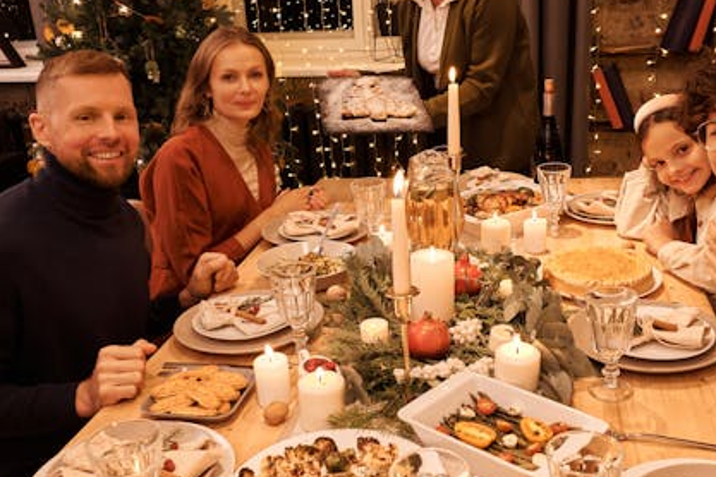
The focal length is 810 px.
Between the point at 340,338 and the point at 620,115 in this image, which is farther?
the point at 620,115

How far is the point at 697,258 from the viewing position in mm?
1922

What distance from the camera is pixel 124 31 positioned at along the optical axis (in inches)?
163

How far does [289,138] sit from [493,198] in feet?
7.94

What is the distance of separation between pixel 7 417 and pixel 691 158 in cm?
171

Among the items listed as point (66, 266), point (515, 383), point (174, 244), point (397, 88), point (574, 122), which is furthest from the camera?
point (574, 122)

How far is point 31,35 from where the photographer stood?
17.9 ft

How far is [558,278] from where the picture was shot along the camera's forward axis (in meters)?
1.86

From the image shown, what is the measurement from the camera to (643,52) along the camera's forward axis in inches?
161

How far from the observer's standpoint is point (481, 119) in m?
3.56

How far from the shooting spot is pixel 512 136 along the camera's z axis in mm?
3536

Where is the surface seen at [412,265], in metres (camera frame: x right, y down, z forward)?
(0.11, 0.05, 1.56)

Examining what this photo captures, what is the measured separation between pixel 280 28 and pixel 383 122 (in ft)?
7.80

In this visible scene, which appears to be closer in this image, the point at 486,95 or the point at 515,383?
the point at 515,383

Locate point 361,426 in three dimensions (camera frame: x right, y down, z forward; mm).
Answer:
(7, 311, 1347)

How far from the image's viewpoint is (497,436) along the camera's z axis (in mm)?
1259

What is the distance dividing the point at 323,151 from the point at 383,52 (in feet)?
2.39

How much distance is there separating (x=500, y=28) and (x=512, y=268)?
1.82m

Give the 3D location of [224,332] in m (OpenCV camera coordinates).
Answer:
(-0.28, 0.20, 1.75)

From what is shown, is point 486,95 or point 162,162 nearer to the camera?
point 162,162

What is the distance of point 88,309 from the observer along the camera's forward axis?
191 centimetres

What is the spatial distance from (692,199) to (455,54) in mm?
1498

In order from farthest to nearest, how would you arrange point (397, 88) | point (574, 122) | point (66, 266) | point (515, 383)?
point (574, 122)
point (397, 88)
point (66, 266)
point (515, 383)
